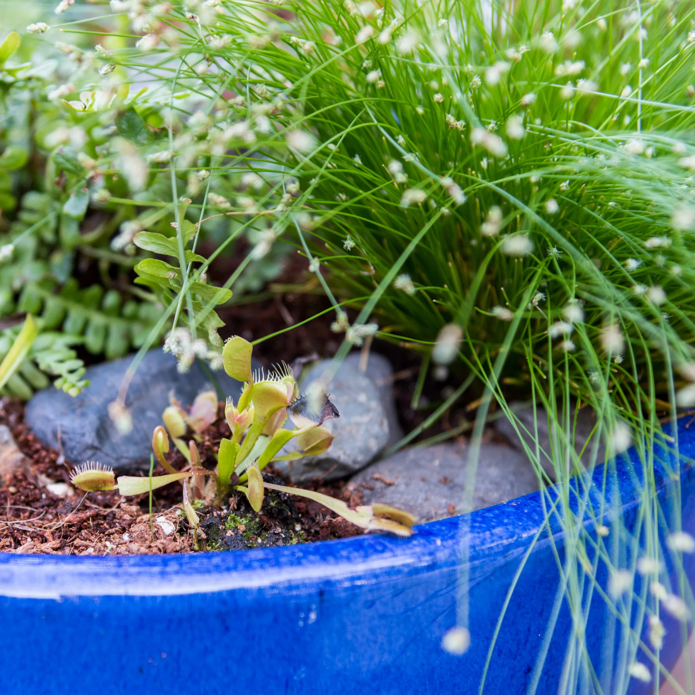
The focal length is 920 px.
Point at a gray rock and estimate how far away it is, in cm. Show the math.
Position in the image: (140, 402)
Endpoints: (36, 436), (224, 373)
Size in the image = √((224 − 36)² + (436 − 373)²) = 198 px
Physical size ≈ 7.0 cm
Depth = focal length × physical size / size in the image = 920 × 7.0 / 198 = 32.5 cm
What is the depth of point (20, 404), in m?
0.343
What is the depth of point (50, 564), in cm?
22.4
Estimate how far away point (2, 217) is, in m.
0.366
